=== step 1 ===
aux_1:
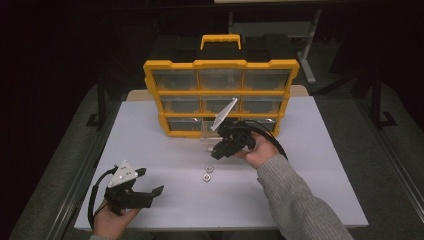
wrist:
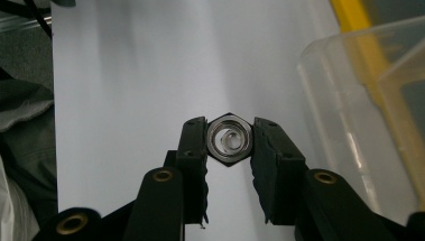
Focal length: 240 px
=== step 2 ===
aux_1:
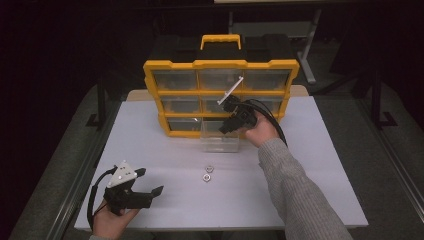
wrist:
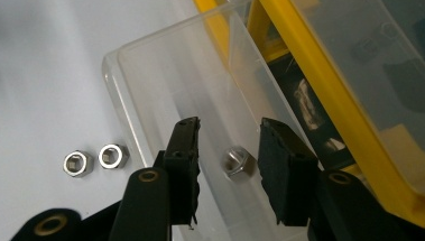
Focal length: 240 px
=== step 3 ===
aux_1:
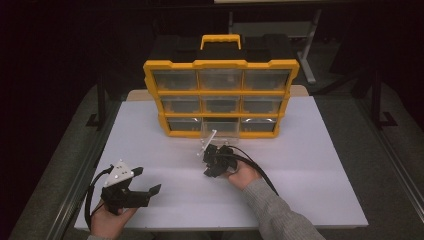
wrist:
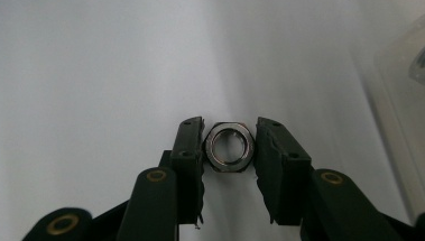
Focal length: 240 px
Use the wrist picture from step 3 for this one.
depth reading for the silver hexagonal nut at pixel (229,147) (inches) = 3.7
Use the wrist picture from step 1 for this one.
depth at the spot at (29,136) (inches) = 12.8
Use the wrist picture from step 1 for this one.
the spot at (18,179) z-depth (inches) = 12.6
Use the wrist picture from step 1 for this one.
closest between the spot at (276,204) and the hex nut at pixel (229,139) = spot at (276,204)
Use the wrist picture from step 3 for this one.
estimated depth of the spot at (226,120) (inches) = 4.6
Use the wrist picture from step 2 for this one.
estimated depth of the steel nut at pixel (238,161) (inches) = 7.8
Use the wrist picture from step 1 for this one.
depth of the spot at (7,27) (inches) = 42.3
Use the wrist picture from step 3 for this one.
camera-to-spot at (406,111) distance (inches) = 4.7
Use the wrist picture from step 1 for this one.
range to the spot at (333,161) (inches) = 8.4
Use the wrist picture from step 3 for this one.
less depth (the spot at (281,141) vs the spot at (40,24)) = spot at (281,141)
